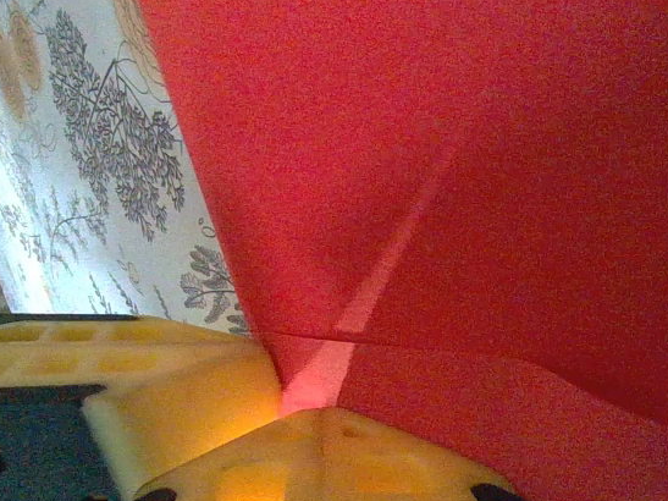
From the lens, the spot at pixel <130, 434> is about 7 centimetres away.
The spot at pixel <502, 182> sits 5 centimetres from the camera.
The straight-line distance between the paper at <435, 117> and the spot at pixel <18, 424> is 7 centimetres.
